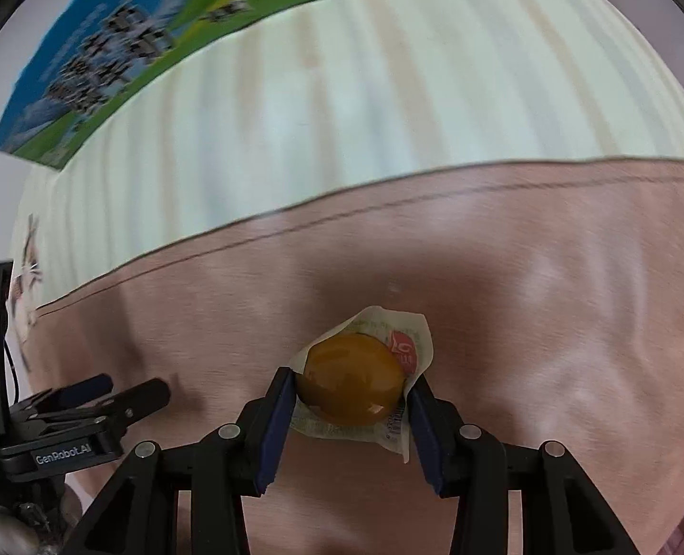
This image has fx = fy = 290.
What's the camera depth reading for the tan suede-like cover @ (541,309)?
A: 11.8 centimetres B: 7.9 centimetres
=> A
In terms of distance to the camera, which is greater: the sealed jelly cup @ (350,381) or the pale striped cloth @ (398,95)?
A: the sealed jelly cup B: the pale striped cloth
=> B
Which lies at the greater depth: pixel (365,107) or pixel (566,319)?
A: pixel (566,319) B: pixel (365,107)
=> B
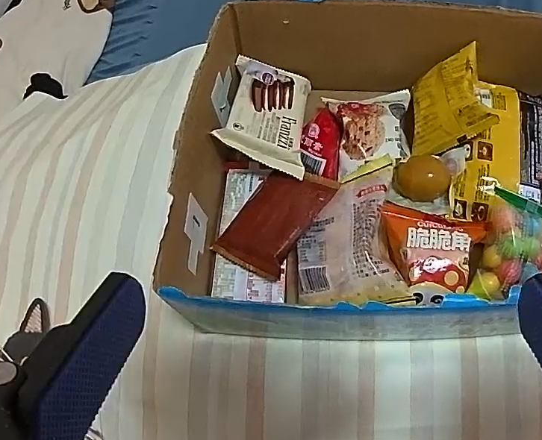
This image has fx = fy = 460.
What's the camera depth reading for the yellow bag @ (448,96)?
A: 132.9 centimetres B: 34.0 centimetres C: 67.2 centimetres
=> B
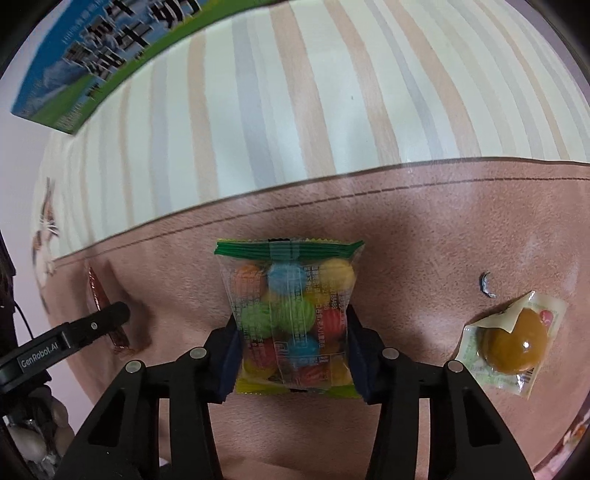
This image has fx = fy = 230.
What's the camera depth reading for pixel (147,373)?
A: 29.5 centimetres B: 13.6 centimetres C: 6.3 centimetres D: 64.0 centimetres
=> C
